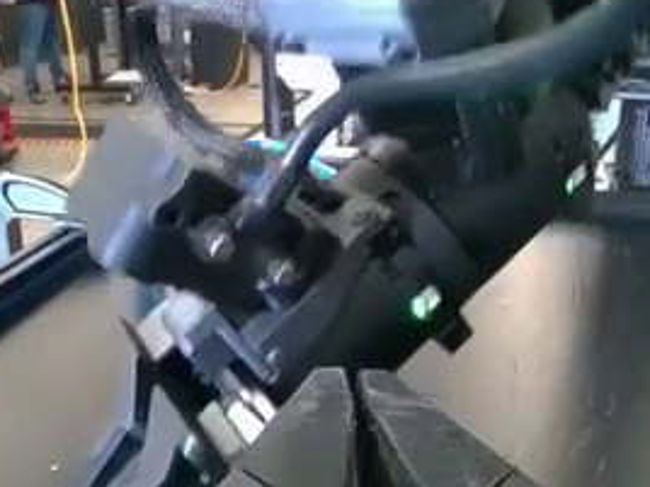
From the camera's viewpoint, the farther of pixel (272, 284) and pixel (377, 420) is pixel (272, 284).
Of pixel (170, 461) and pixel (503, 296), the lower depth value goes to pixel (170, 461).
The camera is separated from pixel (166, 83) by 7 inches.
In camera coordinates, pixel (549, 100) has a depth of 8 inches.
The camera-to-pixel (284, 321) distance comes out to 8 inches.
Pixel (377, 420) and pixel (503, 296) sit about 14 inches from each other.
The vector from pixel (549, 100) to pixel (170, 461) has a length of 5 inches.
